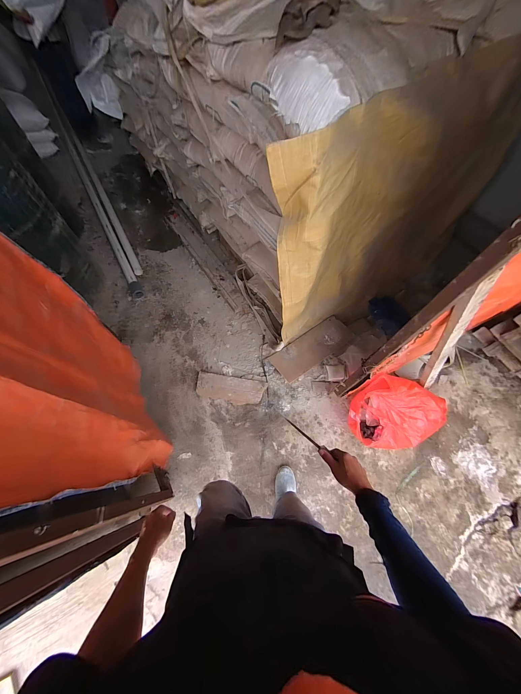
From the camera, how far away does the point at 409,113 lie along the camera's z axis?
73.3 cm

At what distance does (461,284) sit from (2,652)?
207.2 centimetres

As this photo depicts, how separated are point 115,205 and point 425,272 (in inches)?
101.33

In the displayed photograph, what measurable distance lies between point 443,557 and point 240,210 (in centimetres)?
184.5

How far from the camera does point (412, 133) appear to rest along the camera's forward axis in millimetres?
783

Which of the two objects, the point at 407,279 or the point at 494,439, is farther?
the point at 407,279

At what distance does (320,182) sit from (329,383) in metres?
1.085

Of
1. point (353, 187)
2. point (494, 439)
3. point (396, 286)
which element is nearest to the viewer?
point (353, 187)

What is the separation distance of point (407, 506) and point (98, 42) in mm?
3278

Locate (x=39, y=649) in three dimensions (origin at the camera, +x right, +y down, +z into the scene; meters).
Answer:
(-0.900, 1.233, 1.001)

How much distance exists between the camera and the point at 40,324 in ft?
2.586

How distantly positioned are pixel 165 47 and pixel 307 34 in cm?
71.9

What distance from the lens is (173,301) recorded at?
1.775 metres

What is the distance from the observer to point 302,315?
132.8cm

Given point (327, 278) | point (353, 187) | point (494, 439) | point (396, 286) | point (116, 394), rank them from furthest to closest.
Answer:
point (396, 286) > point (494, 439) > point (327, 278) > point (116, 394) > point (353, 187)

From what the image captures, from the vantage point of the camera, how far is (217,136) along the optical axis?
1027 mm

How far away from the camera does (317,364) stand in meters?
1.527

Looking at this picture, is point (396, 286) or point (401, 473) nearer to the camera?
point (401, 473)

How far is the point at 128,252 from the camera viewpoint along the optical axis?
75.84 inches

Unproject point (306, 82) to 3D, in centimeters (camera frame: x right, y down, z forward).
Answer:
(11.6, -66.2, 61.3)

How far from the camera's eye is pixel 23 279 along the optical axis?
0.787 metres

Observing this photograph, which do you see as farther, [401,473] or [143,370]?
[143,370]

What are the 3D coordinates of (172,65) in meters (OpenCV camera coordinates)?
(-0.357, -1.142, 0.993)
